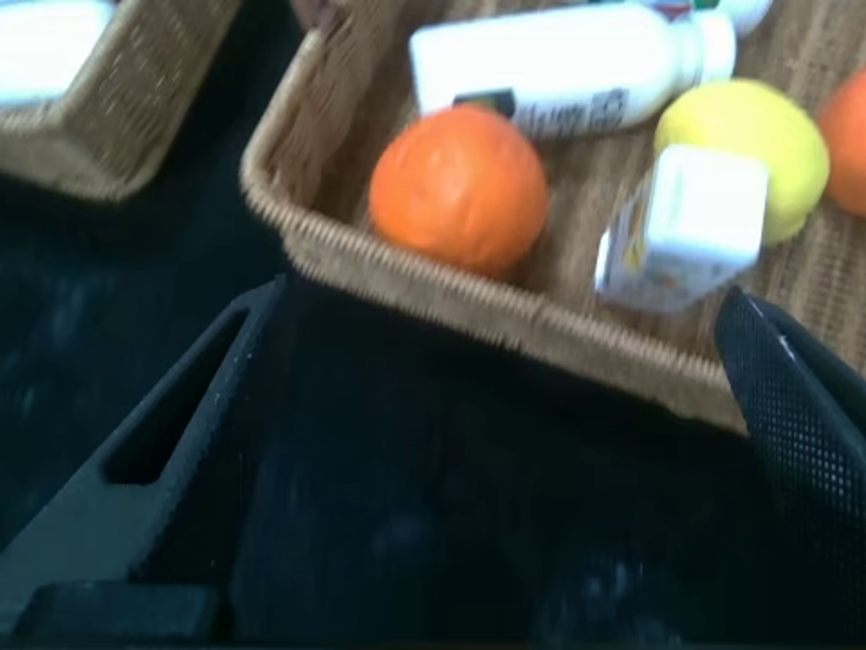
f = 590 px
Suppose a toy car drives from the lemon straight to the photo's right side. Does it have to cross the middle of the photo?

No.

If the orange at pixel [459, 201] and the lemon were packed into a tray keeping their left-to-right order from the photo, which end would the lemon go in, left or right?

Right.

